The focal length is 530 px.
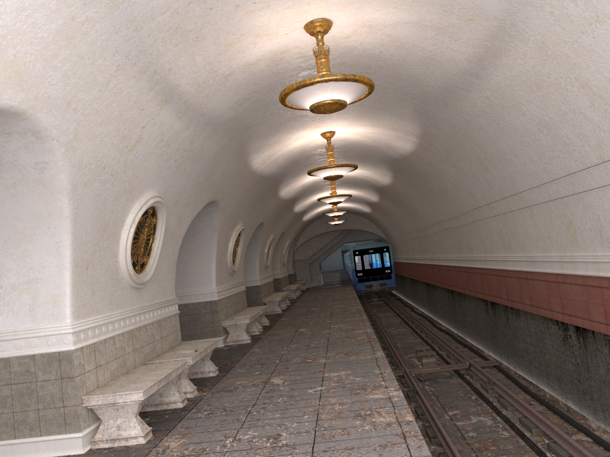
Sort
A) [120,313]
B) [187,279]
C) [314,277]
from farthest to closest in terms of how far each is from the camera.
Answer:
[314,277] > [187,279] > [120,313]

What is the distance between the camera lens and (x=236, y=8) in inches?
188

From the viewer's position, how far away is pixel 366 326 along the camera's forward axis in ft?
37.2

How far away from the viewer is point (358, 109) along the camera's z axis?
884 centimetres

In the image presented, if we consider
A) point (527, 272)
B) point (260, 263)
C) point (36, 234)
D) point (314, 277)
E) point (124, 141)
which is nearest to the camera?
point (36, 234)

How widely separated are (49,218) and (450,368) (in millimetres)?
8341

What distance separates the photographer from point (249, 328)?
12.3 meters

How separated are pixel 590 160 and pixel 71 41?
16.5 feet

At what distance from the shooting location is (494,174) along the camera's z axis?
27.4ft

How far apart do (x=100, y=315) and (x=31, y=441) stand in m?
1.35

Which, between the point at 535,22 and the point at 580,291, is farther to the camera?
the point at 580,291

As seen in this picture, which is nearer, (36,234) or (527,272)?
(36,234)

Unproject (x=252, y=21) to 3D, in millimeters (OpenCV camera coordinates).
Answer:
(-512, -2011, 5131)

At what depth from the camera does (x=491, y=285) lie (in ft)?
34.8

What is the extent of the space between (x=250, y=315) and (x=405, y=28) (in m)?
7.49

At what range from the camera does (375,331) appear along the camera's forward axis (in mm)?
17549

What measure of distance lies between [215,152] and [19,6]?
4.81 metres

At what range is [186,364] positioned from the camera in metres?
6.52

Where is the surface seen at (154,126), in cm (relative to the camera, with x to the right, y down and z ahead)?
(-164, -111, 574)

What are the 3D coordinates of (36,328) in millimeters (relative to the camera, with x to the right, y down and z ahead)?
(-2584, 964, 5076)

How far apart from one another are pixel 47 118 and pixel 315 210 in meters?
20.7

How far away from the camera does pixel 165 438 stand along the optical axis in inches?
202

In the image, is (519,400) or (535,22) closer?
(535,22)
